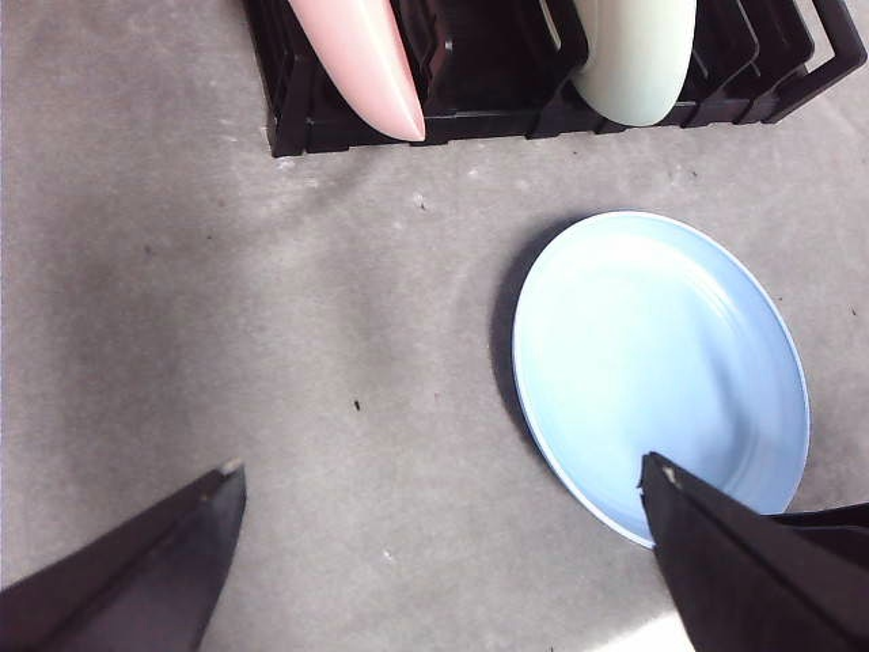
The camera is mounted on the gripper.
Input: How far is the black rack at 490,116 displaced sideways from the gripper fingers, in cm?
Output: 2.6 right
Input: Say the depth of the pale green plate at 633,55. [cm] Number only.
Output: 29.2
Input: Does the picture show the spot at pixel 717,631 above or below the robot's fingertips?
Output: below
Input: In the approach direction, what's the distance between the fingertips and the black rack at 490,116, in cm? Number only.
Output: 28.3
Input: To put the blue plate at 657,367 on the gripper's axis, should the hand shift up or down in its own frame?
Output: down
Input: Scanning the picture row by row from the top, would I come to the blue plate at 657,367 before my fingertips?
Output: yes
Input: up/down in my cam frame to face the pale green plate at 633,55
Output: up
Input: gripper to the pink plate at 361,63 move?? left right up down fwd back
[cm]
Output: 3.3 left / 8.3 up / 15.4 forward
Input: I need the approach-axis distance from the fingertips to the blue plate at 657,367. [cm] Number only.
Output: 25.0
